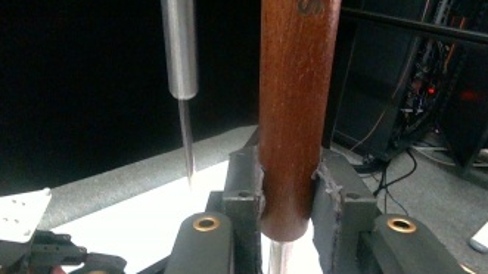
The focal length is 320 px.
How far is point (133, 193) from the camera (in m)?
1.367
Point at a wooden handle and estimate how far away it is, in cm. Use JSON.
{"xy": [300, 5], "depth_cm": 7.0}
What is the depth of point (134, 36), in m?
1.179
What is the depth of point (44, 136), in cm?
113.4
